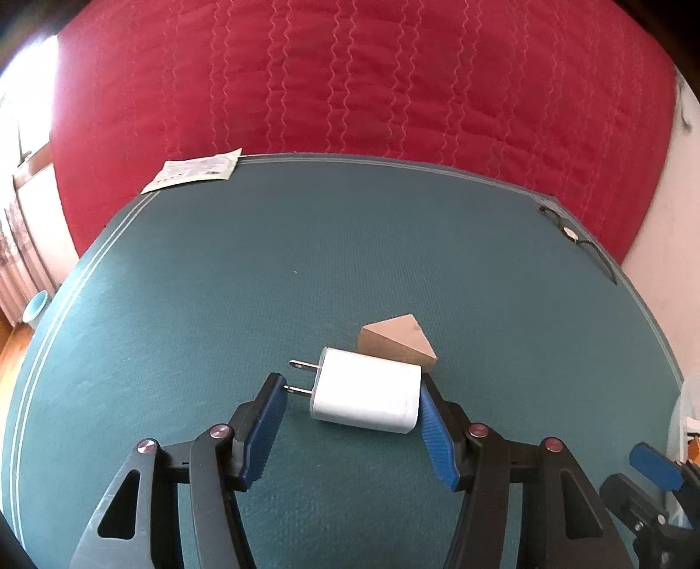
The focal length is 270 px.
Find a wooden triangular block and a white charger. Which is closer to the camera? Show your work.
Wooden triangular block: pixel (399, 338), depth: about 12.3 cm
White charger: pixel (358, 390), depth: about 10.2 cm
Compare the depths: 10.2 < 12.3
Closer: white charger
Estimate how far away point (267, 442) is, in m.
0.088
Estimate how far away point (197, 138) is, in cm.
34.5
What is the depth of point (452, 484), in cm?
6.2
